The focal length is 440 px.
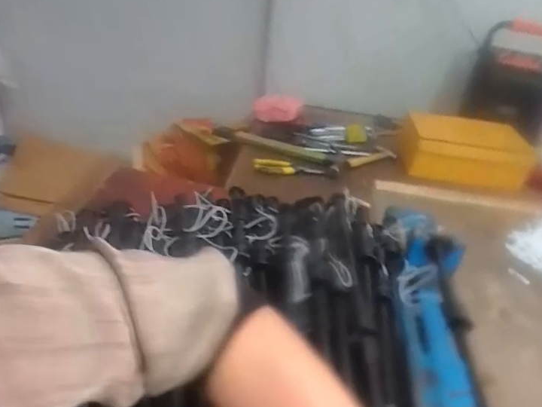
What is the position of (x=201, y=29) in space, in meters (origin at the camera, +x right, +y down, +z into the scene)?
(-0.050, -0.127, 0.338)

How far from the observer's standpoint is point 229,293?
0.26m

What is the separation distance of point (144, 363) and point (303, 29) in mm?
861

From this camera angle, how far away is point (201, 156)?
1139 millimetres

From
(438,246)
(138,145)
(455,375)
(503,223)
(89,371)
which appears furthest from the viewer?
(138,145)

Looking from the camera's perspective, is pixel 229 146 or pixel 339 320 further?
pixel 229 146

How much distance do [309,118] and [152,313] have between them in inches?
46.93

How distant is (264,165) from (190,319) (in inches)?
32.34

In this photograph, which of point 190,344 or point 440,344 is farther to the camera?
point 440,344

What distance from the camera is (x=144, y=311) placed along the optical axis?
0.767ft

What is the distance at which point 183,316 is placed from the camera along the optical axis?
0.24m

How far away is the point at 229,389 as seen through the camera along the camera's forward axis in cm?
25.1

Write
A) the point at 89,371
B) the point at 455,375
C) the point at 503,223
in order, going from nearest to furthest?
the point at 89,371
the point at 455,375
the point at 503,223

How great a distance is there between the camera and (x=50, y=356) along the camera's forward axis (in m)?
0.20

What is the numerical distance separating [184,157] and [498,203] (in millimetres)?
771

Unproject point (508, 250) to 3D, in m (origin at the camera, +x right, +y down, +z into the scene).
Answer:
(0.442, 0.087, 0.792)

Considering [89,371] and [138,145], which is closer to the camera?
[89,371]

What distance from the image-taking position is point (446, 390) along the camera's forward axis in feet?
1.41

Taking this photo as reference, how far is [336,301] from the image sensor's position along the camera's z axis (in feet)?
1.63

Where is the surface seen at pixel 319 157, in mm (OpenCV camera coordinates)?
(113, -104, 1023)

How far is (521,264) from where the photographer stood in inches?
30.35

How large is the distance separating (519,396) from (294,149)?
26.35 inches

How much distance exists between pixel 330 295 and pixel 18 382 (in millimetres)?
355
